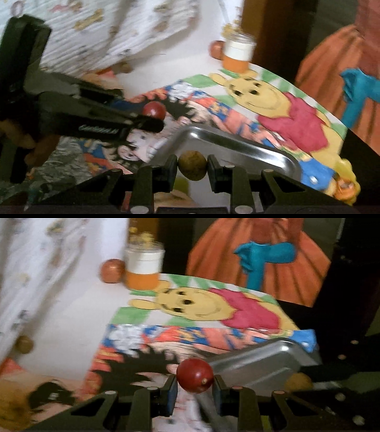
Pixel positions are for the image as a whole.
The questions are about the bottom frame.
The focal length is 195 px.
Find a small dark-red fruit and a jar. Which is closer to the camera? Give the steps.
Small dark-red fruit: pixel (195, 379), depth ≈ 14.4 cm
Jar: pixel (144, 267), depth ≈ 38.7 cm
Compare the depths: 14.4 < 38.7
Closer: small dark-red fruit
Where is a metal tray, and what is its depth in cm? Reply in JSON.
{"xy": [261, 364], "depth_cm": 27.4}
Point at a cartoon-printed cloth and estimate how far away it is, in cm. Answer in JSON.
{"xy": [140, 356], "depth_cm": 25.8}
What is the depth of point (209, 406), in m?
0.20
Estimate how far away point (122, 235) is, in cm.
43.5
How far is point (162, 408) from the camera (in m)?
0.10
